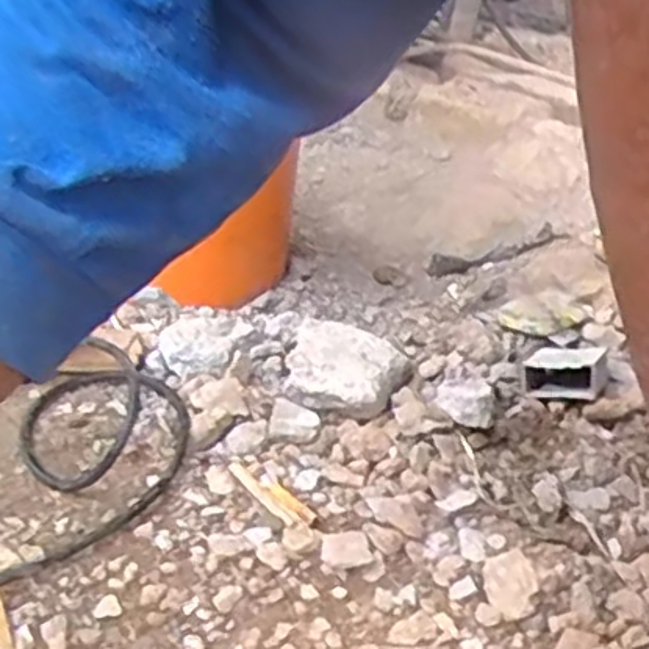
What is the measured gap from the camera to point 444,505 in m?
0.56

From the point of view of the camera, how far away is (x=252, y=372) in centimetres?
65.6

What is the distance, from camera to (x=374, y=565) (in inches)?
20.24

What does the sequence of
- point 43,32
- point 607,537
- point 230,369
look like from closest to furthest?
point 43,32
point 607,537
point 230,369

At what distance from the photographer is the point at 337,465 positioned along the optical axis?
0.58 m

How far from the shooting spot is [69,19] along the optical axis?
261 millimetres

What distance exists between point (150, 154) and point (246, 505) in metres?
0.32

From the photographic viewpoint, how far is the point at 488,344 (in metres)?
0.72

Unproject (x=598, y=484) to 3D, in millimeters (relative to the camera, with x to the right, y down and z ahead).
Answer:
(176, 103, 598)

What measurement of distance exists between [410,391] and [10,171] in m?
0.42

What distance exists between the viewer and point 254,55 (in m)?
0.28

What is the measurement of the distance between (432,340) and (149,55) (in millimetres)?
494

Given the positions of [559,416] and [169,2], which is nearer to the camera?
[169,2]

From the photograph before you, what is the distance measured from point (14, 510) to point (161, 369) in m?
0.16

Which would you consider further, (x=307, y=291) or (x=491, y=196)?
(x=491, y=196)

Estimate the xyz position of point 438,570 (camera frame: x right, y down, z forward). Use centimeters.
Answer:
(6.4, 13.7, 51.3)

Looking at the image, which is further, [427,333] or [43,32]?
[427,333]

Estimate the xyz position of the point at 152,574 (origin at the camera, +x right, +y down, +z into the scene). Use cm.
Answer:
(-9.4, 13.6, 49.1)

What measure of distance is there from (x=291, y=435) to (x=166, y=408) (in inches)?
3.55

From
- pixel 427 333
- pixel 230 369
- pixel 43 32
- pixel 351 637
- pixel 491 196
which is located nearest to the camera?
pixel 43 32

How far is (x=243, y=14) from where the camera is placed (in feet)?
0.90

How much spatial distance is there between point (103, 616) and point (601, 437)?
366 millimetres

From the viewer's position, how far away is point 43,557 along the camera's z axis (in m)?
0.49
